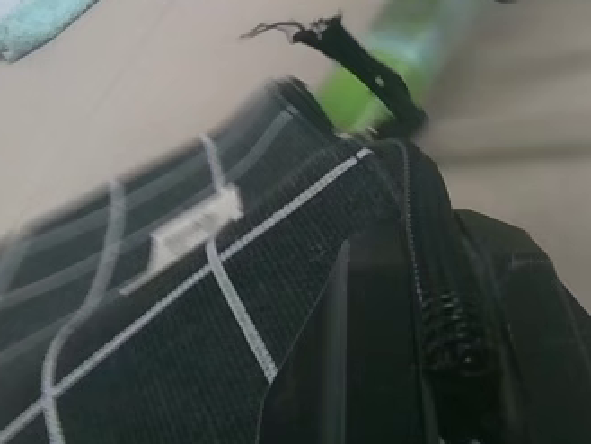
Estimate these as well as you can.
depth reading for the spot at (397, 62) ... 19.3 centimeters
depth to the spot at (96, 142) ... 37.5 centimeters
the spot at (561, 71)-the spot at (40, 4) closer to camera ... The spot at (561, 71)
farther of the spot at (153, 58) and the spot at (408, 344) ... The spot at (153, 58)
the spot at (428, 218) observed depth ... 8.4 centimeters
direct distance the spot at (96, 142)–the spot at (40, 4) ... 28.2 centimeters
